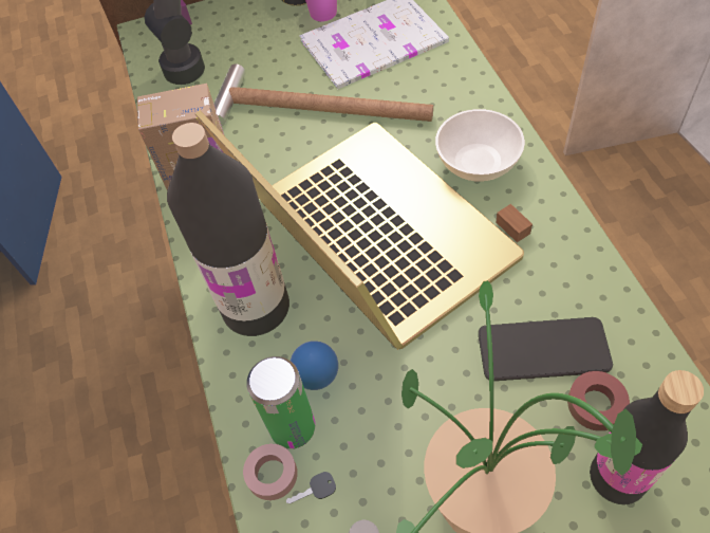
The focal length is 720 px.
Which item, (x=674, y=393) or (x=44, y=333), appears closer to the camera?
(x=674, y=393)

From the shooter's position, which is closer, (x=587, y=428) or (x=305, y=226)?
(x=305, y=226)

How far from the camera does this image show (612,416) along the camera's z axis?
0.78 metres

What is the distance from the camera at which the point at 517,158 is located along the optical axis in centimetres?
95.6

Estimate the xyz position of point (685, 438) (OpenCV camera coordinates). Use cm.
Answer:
(28.9, 15.1, 62.6)

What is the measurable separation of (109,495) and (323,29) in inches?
41.21

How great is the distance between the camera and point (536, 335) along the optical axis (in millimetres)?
851

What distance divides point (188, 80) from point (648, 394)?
2.684 ft

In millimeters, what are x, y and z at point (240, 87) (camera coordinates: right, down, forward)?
(-183, -286, 1143)

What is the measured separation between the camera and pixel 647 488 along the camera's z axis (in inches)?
27.57

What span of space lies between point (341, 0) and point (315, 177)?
41.0cm

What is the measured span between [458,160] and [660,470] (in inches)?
20.22

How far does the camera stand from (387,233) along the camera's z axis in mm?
945

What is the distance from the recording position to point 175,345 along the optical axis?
5.586 feet

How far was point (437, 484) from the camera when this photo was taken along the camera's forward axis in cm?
66.4

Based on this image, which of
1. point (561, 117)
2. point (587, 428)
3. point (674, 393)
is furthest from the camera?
point (561, 117)

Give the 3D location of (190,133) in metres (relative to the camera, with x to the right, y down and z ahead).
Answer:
(-0.151, -0.122, 0.657)

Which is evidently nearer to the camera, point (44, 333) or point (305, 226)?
point (305, 226)

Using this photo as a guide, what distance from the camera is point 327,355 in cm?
81.1

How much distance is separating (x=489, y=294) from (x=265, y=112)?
1.943 feet

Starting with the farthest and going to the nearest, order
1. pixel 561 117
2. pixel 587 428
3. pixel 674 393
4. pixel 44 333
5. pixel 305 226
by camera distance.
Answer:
pixel 561 117 > pixel 44 333 > pixel 587 428 > pixel 305 226 > pixel 674 393

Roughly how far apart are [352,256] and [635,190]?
1.18m

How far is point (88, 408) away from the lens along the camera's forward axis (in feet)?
5.35
